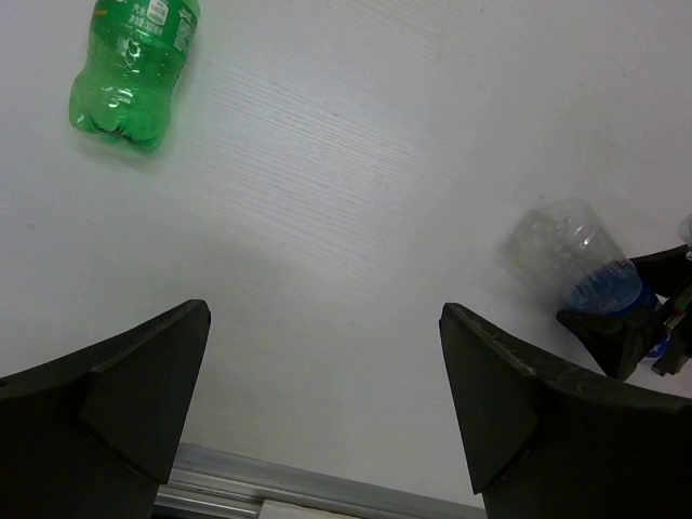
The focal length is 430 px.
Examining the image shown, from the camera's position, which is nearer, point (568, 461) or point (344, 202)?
point (568, 461)

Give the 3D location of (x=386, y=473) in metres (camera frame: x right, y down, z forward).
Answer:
(0.044, 0.191, 0.385)

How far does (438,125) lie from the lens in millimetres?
372

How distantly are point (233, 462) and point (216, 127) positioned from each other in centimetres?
27.6

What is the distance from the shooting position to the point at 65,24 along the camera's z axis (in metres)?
0.300

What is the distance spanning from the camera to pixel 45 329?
311 millimetres

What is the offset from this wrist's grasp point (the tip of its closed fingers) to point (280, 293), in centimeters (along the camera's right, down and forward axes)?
(-4.2, 0.8, 20.1)

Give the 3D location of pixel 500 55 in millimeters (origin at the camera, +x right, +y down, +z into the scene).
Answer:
(147, -189, 382)

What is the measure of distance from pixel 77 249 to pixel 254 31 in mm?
214

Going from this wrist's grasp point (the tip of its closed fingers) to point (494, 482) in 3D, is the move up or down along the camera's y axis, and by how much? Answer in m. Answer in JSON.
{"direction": "down", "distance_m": 0.034}

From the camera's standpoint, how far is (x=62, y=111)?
303 mm

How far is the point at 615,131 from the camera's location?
0.417 metres

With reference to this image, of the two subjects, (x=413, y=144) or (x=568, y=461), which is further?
(x=413, y=144)

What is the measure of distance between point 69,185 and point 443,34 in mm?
328

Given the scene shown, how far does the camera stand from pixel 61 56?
300mm

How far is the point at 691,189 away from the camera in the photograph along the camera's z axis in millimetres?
444

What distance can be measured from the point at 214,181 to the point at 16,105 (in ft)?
0.469

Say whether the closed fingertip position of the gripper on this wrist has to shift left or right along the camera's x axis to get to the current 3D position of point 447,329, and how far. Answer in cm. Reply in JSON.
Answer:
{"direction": "right", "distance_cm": 4.2}

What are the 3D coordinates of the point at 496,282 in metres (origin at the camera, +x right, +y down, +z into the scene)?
(0.149, 0.018, 0.397)

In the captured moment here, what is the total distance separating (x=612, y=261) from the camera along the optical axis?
415mm

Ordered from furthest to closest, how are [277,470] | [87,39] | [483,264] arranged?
[483,264] > [277,470] > [87,39]

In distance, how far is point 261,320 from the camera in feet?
1.142

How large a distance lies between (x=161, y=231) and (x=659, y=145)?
48.6 cm

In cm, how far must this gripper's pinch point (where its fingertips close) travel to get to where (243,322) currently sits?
21.0

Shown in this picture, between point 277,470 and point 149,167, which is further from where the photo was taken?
point 277,470

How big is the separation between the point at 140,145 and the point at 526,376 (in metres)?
0.288

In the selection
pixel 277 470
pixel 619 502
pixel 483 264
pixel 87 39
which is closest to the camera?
pixel 619 502
